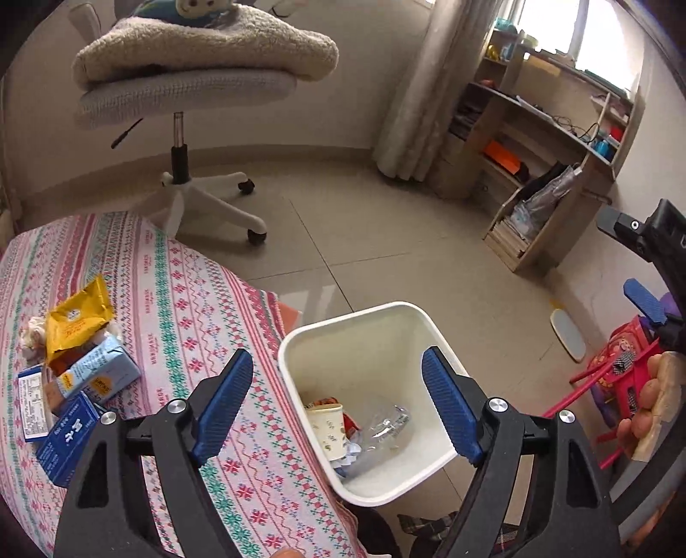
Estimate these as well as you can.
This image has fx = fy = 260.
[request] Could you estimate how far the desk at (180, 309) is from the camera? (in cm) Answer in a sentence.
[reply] Relative to the camera, the desk at (180, 309) sits at a depth of 28.8 centimeters.
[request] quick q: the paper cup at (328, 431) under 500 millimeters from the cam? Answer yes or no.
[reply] Yes
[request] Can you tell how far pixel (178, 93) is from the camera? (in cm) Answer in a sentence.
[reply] Along the camera's viewing axis, pixel (178, 93) is 28.8 centimeters out.
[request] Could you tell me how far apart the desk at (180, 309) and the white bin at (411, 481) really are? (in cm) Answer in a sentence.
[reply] Measured in 3D, the distance from the desk at (180, 309) to the white bin at (411, 481) is 33.2 centimeters.
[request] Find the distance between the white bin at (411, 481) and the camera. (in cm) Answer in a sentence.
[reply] The white bin at (411, 481) lies at roughly 21.2 centimeters from the camera.
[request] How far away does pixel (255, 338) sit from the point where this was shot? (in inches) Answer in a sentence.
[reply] Pixel (255, 338) is at a depth of 11.6 inches.
